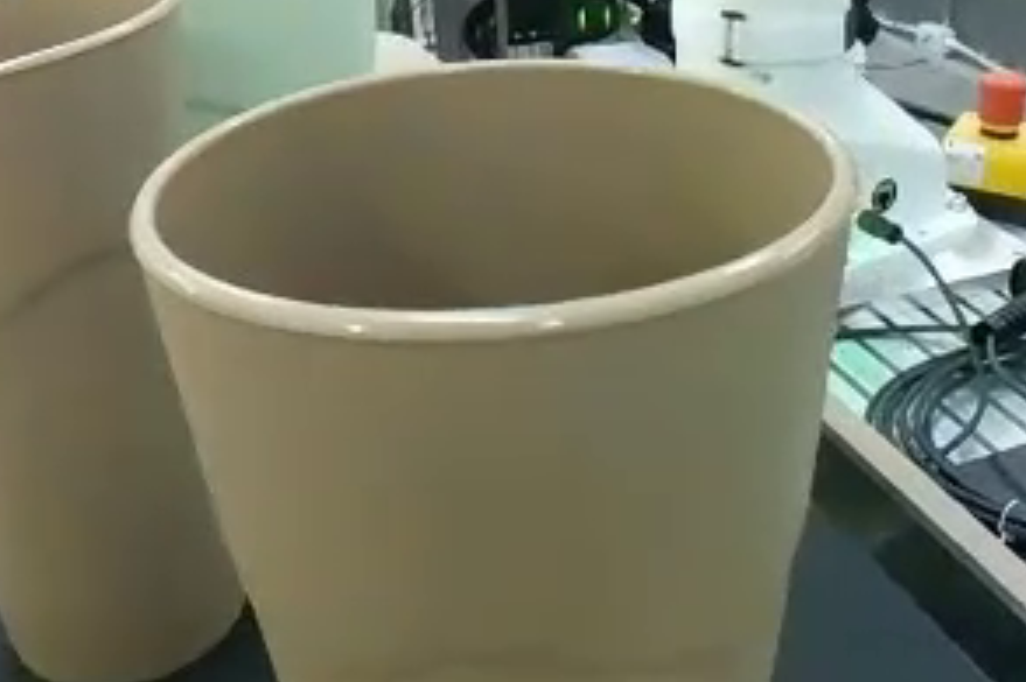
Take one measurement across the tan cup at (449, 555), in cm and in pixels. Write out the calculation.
Physical size ≈ 7.0 cm
Edge pixels: (226, 524), (784, 603)
Size in the image = √((784 - 226)² + (603 - 524)²) = 564 px
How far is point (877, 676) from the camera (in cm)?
29.6
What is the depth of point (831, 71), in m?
0.744
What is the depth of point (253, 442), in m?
0.130
